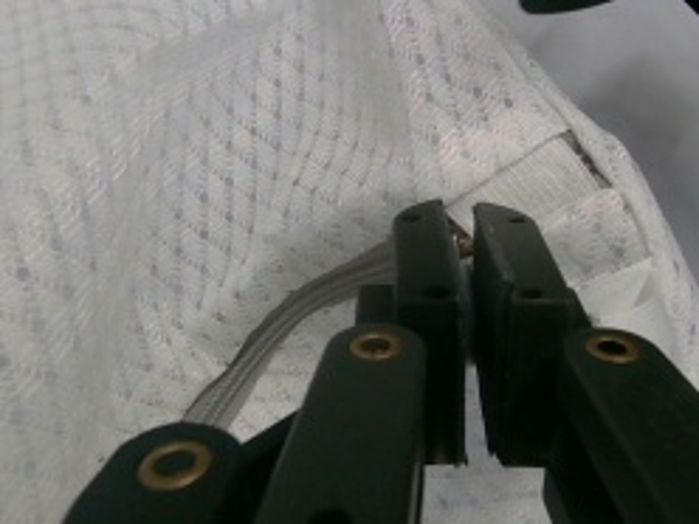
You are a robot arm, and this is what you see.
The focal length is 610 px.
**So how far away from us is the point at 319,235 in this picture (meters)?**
0.144 meters.

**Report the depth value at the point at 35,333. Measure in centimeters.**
13.2 centimeters.

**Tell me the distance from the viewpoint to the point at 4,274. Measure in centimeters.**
13.3 centimeters.

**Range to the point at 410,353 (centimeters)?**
7.5 centimeters.

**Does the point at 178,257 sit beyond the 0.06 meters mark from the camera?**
Yes.

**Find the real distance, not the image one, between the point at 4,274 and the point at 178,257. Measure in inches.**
1.3 inches.

